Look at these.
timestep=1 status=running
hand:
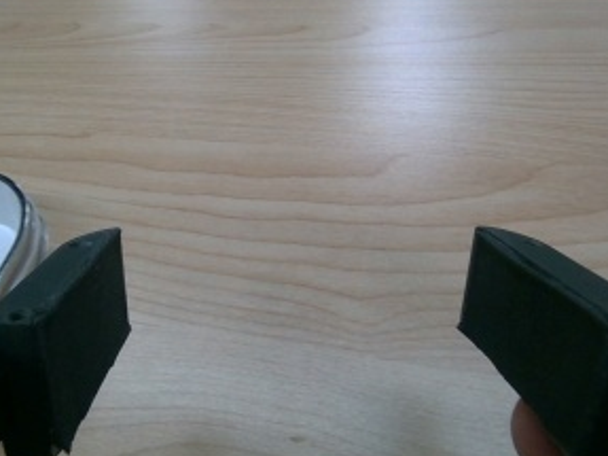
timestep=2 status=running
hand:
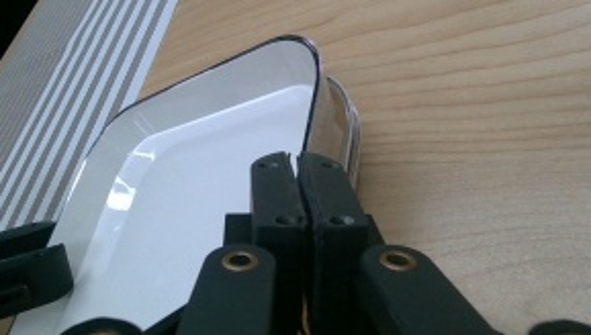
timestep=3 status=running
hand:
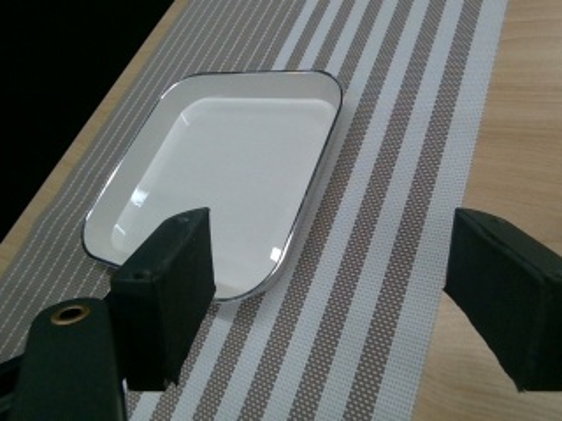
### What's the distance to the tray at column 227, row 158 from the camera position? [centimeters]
25.7

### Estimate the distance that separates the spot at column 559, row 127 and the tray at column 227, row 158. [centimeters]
18.8

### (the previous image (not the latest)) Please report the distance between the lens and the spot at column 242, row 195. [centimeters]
18.1

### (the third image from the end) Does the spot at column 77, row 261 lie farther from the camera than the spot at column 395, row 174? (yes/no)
no

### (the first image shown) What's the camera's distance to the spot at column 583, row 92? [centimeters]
20.8

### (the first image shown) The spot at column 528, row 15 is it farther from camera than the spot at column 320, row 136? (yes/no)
yes

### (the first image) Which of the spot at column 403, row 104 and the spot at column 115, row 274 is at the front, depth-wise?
spot at column 115, row 274

